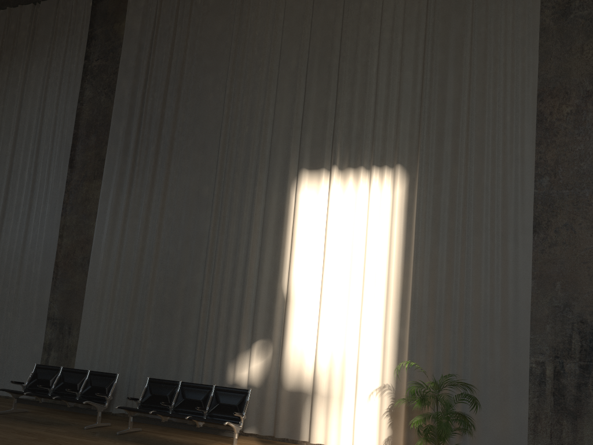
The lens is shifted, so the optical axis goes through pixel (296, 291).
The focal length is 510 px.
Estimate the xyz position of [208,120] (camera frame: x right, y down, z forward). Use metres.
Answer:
(-1.60, -3.12, 9.28)

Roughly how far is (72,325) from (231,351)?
361 centimetres

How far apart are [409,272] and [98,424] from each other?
532cm

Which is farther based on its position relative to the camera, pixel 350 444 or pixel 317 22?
pixel 317 22

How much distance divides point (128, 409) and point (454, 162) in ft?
19.7

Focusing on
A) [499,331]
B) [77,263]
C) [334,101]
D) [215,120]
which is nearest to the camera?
[499,331]

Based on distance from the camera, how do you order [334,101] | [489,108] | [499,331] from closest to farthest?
[499,331] < [489,108] < [334,101]

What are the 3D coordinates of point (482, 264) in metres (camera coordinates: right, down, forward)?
(2.64, -0.38, 7.23)

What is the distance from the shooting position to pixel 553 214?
7181 millimetres

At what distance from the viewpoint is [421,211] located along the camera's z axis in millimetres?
7708

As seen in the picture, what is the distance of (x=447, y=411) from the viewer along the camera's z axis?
6.57 m

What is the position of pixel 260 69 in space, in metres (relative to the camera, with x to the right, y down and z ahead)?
(-0.63, -3.93, 9.02)

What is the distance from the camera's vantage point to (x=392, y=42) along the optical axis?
26.9 ft

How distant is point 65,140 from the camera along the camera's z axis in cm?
1048

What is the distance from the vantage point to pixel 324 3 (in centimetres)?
880

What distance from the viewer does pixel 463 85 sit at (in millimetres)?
7698

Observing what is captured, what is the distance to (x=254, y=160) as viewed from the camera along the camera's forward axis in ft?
29.0

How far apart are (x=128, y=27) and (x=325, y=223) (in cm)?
610

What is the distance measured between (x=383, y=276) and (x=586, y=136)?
11.3ft

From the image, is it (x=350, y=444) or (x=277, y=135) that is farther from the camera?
(x=277, y=135)

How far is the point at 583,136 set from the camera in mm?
7190

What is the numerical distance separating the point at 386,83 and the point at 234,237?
3.55 m

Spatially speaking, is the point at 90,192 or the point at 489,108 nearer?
the point at 489,108
